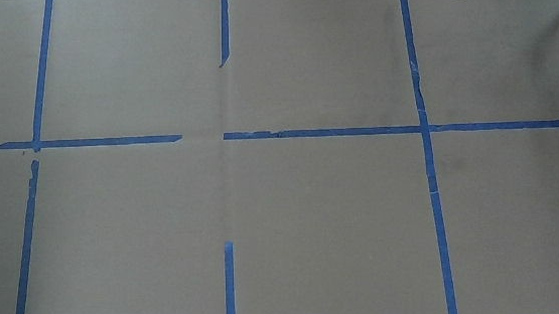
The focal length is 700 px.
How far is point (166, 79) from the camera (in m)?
0.924
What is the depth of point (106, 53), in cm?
94.5
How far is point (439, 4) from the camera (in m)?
0.947
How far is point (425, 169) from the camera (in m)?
0.853
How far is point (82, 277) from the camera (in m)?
0.820
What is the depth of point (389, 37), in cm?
93.3
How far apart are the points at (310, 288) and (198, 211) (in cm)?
15.9
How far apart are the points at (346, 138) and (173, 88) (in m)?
0.231
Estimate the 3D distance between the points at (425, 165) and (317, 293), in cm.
20.9
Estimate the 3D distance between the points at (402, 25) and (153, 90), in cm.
34.2
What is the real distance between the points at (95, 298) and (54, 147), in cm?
20.6
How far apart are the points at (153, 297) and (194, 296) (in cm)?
4.7
